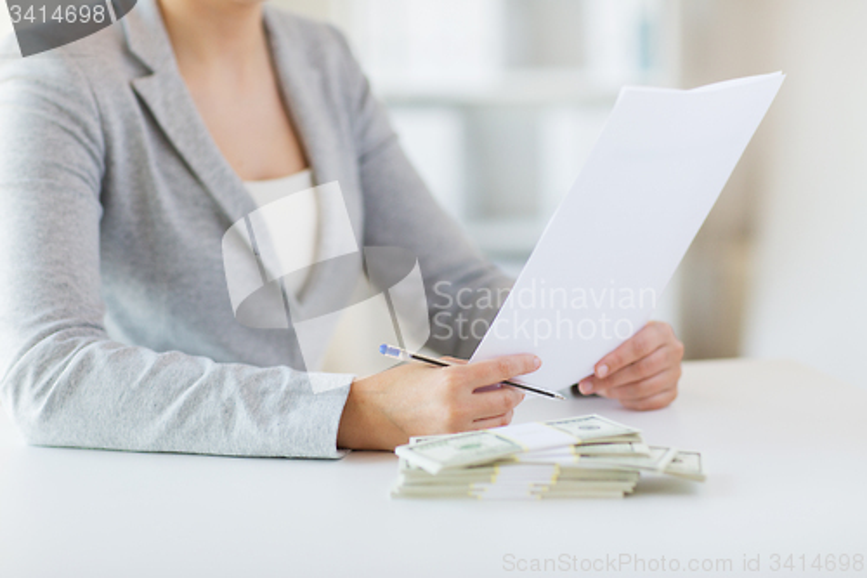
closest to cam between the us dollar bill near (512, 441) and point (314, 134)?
us dollar bill near (512, 441)
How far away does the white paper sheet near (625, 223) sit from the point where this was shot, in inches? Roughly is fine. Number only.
32
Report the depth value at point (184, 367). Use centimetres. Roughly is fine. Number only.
86
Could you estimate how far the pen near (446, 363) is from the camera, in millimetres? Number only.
859
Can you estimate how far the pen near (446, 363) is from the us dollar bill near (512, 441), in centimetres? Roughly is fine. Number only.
12
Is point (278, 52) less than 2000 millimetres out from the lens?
yes
